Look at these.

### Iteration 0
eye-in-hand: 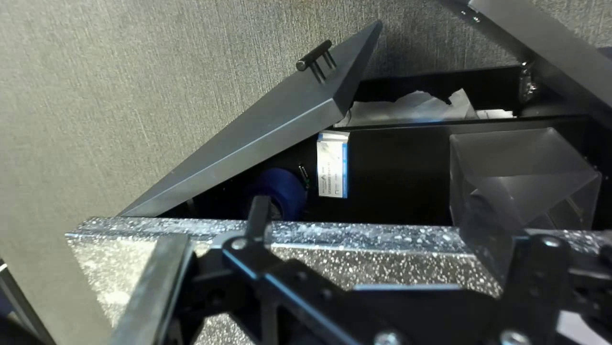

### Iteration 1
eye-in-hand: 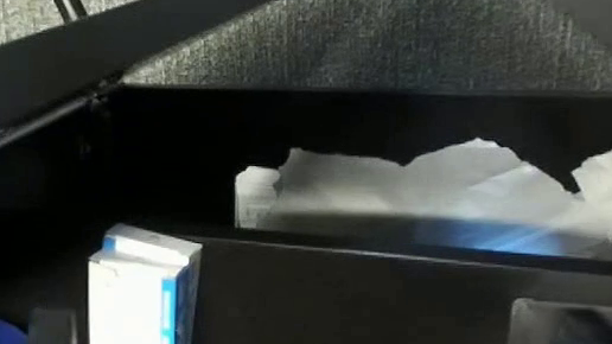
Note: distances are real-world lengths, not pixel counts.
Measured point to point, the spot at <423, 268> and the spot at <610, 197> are 32.1 cm apart.
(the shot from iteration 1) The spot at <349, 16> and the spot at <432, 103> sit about 17.7 cm from each other.
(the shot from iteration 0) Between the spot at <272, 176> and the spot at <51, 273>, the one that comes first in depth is the spot at <272, 176>.
